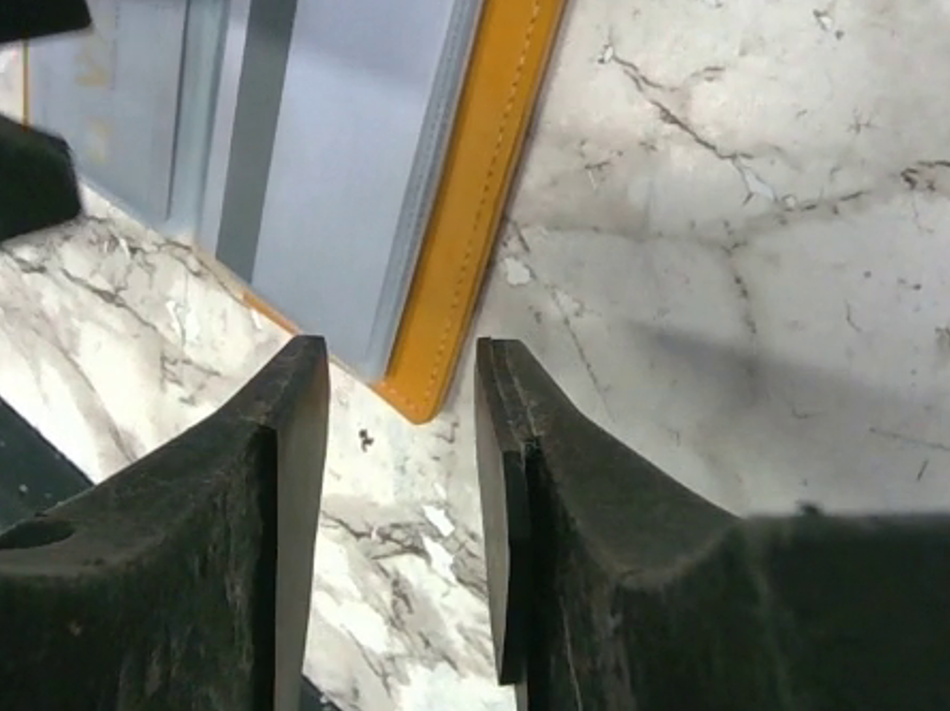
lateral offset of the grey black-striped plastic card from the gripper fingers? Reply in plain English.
3 cm to the left or so.

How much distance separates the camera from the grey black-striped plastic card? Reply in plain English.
Around 19 cm.

